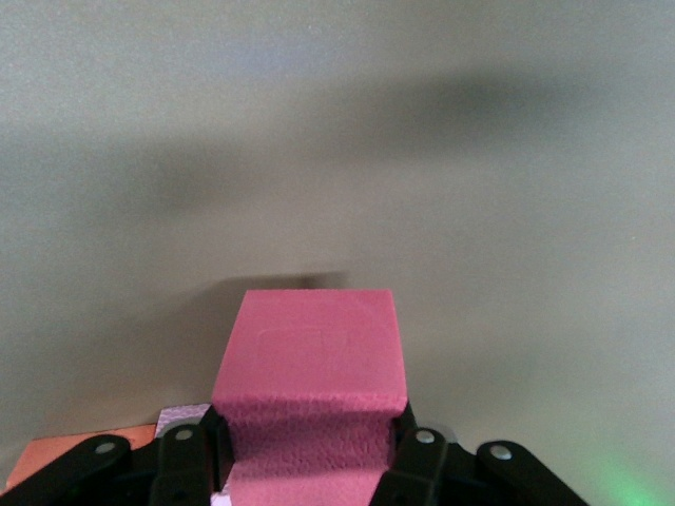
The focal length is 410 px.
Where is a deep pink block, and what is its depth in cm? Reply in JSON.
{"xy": [310, 389], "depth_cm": 12.4}
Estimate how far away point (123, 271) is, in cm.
18.5
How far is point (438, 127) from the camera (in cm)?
18.9
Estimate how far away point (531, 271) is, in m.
0.233
